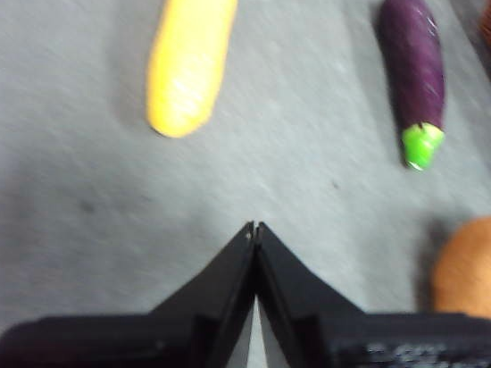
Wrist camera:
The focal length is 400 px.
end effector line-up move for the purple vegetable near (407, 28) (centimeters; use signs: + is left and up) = (-12, 5)
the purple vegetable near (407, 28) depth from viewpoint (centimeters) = 32
